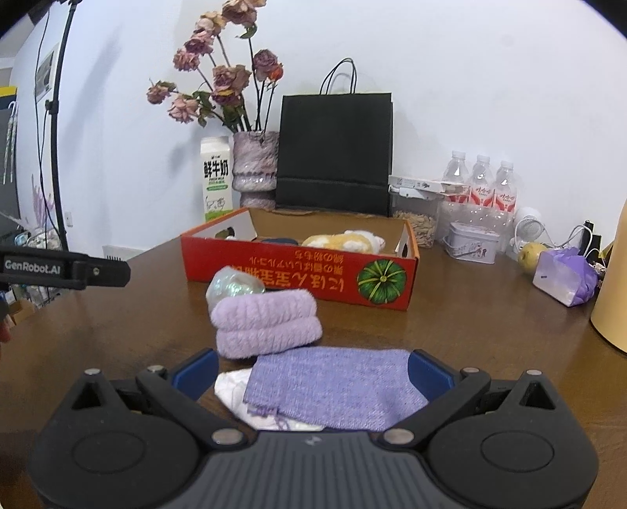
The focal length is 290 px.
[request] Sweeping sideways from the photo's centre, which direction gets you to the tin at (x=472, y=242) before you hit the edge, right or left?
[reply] Right.
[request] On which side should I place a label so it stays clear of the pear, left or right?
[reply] Left.
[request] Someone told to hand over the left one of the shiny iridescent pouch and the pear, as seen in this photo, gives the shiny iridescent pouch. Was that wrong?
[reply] No.
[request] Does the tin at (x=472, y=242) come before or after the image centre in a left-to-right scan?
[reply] After.
